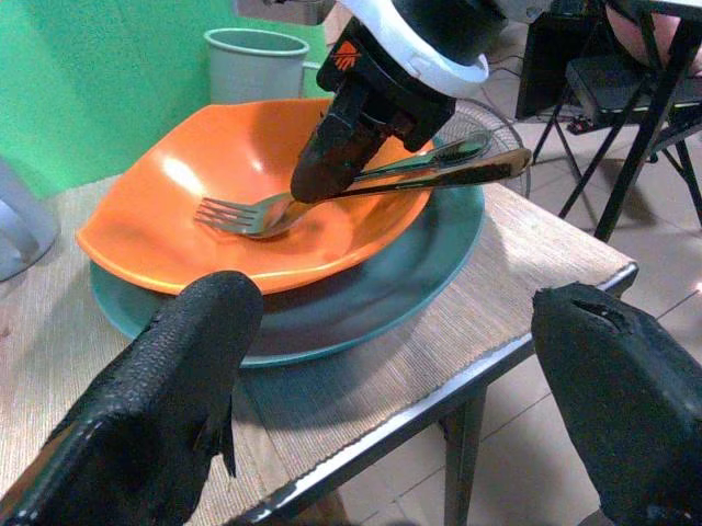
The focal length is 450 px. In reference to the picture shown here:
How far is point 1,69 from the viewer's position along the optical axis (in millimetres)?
316

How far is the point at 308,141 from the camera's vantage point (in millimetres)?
202

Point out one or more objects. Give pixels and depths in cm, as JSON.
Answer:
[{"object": "spoon", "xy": [444, 153], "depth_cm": 21.3}]

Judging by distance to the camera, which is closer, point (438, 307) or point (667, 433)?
point (667, 433)

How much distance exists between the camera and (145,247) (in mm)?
231

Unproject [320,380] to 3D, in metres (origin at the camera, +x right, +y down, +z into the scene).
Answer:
(-0.016, 0.057, 0.219)

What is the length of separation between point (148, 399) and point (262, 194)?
0.257 m

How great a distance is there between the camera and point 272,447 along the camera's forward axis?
7.83 inches

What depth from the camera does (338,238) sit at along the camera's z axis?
26.8cm

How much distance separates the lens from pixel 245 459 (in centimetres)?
19.7

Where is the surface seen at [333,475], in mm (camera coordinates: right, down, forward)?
(-9, 90, 190)

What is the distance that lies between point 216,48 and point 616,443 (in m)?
0.345

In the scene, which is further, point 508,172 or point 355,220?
point 355,220

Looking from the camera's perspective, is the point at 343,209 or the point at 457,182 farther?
the point at 343,209

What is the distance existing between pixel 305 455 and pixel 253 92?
0.265m

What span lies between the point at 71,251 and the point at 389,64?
0.272m

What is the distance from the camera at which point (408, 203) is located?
0.221 meters

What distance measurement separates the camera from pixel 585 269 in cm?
25.1
